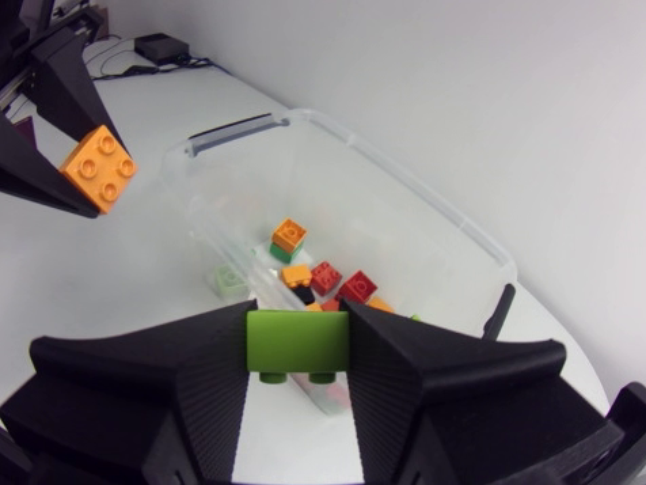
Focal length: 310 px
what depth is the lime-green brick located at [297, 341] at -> 0.085 meters
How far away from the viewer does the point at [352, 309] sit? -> 0.086 meters
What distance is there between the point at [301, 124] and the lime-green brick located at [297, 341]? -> 0.287 meters
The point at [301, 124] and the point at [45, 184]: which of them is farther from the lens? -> The point at [301, 124]
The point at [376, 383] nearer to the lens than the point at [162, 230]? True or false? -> True
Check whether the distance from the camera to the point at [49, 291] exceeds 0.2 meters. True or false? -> True
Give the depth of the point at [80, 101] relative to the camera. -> 0.103 meters
